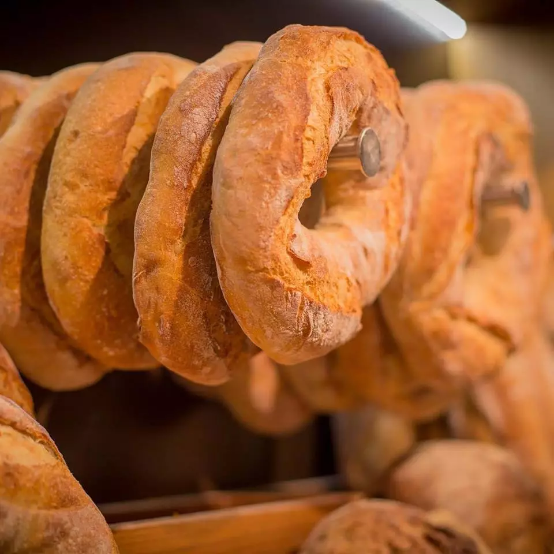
The estimated width of the metal rod at column 357, row 153 is 1.3 inches.
The depth of the metal rod at column 357, row 153 is 31.3 inches.
